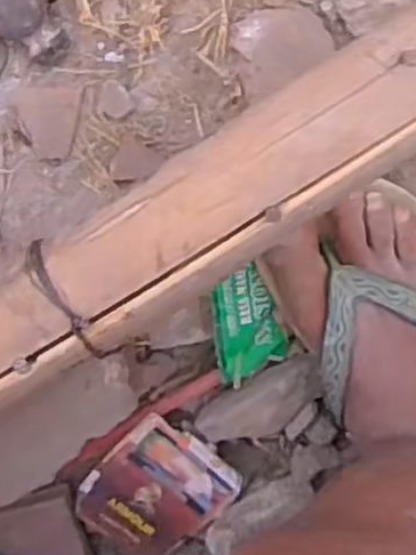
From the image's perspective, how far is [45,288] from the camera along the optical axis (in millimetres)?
358

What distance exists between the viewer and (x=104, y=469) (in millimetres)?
548

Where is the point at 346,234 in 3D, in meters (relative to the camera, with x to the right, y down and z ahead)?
(0.080, -0.026, 0.470)

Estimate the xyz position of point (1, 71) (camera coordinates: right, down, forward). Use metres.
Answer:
(-0.129, -0.129, 0.478)

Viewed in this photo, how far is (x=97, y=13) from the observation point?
0.471m

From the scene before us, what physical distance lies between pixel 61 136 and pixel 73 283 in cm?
16.5

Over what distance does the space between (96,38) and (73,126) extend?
0.057 metres

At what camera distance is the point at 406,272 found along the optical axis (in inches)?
18.82

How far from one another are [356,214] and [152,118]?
138 mm

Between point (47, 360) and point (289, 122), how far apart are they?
153mm

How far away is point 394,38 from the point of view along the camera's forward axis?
1.091ft

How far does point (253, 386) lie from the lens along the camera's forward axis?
1.746 ft

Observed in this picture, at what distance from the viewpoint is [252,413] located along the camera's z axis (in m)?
0.529

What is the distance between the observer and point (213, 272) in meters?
0.356

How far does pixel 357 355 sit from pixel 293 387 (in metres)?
0.068

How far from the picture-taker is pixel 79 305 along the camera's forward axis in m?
0.357

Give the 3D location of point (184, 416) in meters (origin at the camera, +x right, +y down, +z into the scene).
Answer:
(-0.017, 0.091, 0.552)
